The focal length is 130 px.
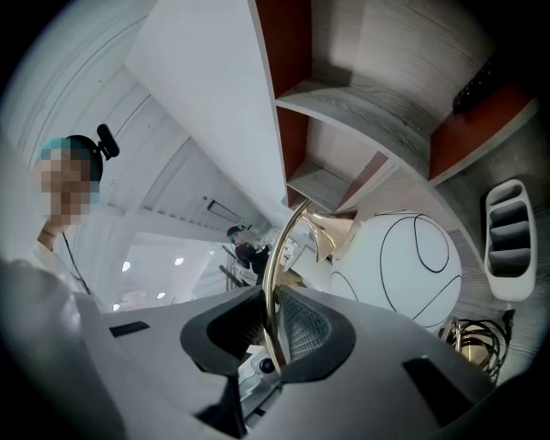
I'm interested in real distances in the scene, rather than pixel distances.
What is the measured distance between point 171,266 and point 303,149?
177.75 inches

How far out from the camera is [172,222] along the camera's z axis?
1856 mm

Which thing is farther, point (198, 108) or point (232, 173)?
point (232, 173)

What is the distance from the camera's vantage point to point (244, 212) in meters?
3.916

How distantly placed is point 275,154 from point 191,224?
7.945 feet

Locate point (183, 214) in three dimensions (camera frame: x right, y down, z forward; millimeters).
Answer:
(-1654, -83, 2084)

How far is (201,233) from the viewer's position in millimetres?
2606

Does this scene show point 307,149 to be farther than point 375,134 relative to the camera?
Yes

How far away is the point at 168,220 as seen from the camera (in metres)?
1.773

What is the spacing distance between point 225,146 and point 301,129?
924 millimetres

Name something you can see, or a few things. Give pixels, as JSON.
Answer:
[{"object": "line-patterned globe", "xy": [401, 268]}, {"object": "stem", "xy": [277, 253]}, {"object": "tray", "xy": [508, 228]}]

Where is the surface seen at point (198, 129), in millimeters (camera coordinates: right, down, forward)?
(-720, -846, 979)

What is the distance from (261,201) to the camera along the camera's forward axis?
223.7cm

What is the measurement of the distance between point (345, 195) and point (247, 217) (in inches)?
156.40

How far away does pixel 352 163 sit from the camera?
350mm

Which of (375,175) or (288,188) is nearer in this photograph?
(375,175)

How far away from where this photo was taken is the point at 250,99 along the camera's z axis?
0.383m

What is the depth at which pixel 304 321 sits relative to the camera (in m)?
0.066
